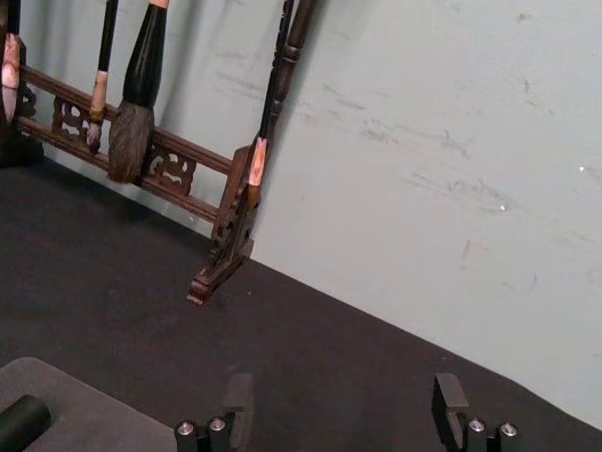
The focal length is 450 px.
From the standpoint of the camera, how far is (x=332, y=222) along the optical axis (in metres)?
0.413

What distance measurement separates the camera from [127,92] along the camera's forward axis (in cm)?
35.1

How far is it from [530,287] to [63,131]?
1.414 feet

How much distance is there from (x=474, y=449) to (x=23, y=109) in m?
0.473

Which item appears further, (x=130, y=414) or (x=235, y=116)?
(x=235, y=116)

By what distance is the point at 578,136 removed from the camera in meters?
0.325

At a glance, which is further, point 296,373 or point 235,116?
point 235,116

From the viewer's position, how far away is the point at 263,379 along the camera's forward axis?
31.5 centimetres

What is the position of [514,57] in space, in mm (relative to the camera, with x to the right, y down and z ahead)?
(156, -123, 325)

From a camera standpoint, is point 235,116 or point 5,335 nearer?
point 5,335

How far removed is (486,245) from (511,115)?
107mm

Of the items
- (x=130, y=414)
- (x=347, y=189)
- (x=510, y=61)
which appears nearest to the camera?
(x=130, y=414)

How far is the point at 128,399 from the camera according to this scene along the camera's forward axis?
26.9 centimetres

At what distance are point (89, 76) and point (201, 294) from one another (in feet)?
0.844

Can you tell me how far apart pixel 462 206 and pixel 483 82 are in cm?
9.8

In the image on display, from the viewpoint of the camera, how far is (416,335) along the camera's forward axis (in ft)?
1.373

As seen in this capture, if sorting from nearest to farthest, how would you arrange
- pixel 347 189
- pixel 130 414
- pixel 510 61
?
pixel 130 414 → pixel 510 61 → pixel 347 189

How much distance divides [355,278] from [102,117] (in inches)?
10.27

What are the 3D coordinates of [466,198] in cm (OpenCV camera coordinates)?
(13.7, -2.3, 36.7)

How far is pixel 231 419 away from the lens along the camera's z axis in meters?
0.141

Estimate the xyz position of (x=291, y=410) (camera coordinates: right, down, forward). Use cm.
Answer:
(-0.6, 12.5, 29.9)

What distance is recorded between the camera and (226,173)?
0.372 metres

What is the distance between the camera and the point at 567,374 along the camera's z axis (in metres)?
0.381
